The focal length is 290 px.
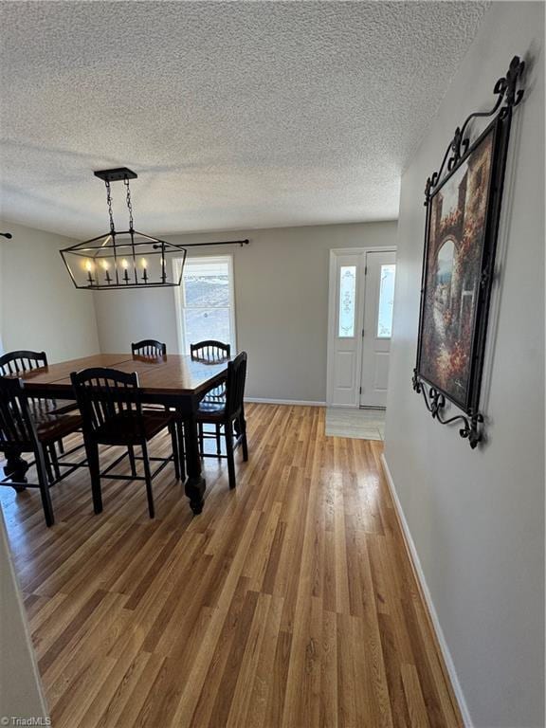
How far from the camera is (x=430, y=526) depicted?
4.67 feet

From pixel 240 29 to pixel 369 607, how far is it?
249 centimetres

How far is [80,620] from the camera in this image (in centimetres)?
135

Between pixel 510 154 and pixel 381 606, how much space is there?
1887mm

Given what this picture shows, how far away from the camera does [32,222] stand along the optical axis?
341 centimetres

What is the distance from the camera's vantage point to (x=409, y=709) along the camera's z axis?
1.05m

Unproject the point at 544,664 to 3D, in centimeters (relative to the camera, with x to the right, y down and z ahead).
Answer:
(61, 67, 65)

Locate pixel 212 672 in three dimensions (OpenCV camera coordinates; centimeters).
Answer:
(-24, 124, 116)

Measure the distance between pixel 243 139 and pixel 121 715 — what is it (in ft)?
9.08

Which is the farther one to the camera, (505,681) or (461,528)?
(461,528)

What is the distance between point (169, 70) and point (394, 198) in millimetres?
2318

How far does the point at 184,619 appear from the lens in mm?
1354

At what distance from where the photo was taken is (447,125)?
1384mm

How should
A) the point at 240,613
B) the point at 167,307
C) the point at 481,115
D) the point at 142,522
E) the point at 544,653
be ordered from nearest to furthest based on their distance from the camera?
the point at 544,653 < the point at 481,115 < the point at 240,613 < the point at 142,522 < the point at 167,307

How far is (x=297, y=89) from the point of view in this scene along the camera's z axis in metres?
1.36

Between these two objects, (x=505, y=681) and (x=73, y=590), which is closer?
(x=505, y=681)

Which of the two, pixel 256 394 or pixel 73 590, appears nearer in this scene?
pixel 73 590

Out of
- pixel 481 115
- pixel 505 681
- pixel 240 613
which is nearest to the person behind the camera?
pixel 505 681

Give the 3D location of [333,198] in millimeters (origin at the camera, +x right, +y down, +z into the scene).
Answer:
(587, -1613, 2814)

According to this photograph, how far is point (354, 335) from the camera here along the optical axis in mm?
4020

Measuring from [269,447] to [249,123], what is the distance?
8.62ft

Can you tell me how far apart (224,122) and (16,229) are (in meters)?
3.33

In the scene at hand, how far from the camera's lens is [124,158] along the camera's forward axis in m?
1.97
